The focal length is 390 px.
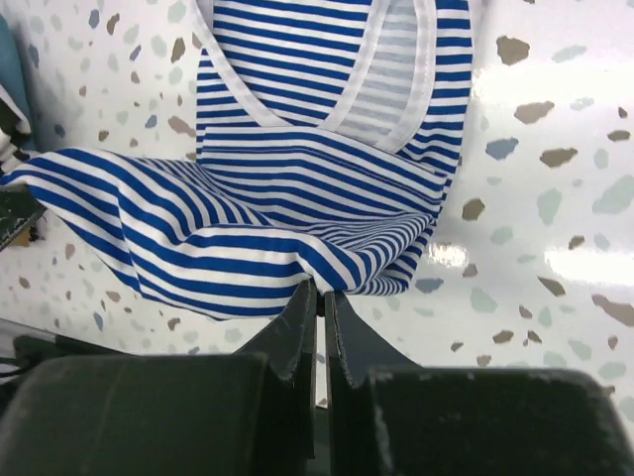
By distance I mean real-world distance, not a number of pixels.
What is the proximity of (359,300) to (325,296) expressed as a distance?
180 millimetres

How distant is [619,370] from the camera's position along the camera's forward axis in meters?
0.244

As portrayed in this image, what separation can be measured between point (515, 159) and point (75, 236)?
0.420 m

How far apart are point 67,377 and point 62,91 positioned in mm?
439

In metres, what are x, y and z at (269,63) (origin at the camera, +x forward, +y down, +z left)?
(0.280, -0.130, 0.040)

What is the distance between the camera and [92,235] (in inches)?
6.36

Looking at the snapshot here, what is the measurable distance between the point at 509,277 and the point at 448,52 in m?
0.149

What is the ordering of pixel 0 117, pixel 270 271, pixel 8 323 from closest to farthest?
1. pixel 270 271
2. pixel 0 117
3. pixel 8 323

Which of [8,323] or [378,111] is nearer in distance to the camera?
[378,111]

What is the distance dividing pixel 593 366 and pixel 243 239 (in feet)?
0.794

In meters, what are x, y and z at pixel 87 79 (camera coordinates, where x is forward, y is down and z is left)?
(0.355, -0.152, 0.219)

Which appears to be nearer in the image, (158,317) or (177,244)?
(177,244)

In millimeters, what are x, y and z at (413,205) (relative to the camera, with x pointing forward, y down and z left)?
(257, -25, -58)

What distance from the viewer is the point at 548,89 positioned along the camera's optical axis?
0.743 feet

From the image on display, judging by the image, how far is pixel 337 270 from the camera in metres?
0.147

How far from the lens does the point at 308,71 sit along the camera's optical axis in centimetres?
27.2

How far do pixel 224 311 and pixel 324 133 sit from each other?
15.4cm

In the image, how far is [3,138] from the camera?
337 millimetres

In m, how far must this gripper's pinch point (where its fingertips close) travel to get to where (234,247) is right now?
0.038

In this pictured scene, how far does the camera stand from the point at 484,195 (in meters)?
0.252

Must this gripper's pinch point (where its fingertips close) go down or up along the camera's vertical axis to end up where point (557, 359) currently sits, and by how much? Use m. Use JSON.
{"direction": "down", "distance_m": 0.059}

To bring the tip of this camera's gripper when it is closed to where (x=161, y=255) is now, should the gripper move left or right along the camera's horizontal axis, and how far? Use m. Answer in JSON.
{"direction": "left", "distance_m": 0.065}

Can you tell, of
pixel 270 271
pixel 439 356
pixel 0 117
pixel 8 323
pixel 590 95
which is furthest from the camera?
pixel 8 323

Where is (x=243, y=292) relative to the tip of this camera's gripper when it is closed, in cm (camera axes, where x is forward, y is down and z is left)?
(0.3, 0.1, 3.1)

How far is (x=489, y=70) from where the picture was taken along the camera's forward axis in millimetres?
236

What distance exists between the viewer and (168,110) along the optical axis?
0.329 meters

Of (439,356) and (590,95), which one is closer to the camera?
(590,95)
